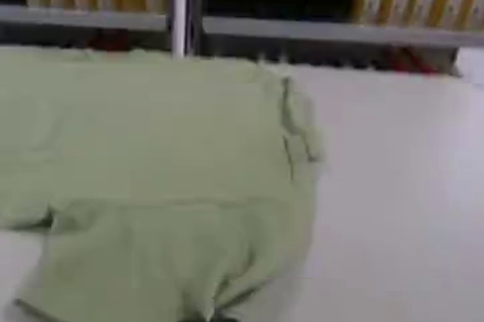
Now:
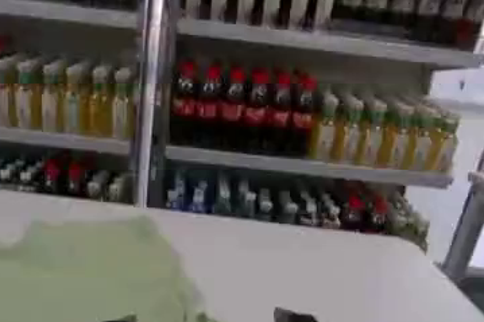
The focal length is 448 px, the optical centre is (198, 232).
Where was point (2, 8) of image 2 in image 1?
out of view
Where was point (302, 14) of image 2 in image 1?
out of view
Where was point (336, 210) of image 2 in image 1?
hidden
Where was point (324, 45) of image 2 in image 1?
out of view
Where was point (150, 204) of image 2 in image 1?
hidden
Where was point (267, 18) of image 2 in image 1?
out of view
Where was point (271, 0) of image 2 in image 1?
out of view
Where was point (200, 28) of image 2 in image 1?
out of view
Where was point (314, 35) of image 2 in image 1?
out of view
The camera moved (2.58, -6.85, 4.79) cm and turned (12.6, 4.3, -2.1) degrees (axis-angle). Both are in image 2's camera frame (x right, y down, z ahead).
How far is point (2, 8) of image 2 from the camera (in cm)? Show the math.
Same point in image 1: out of view, so can't triangulate
Estimated depth: about 124.8 cm
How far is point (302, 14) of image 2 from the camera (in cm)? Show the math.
Same point in image 1: out of view, so can't triangulate
Estimated depth: about 126.8 cm
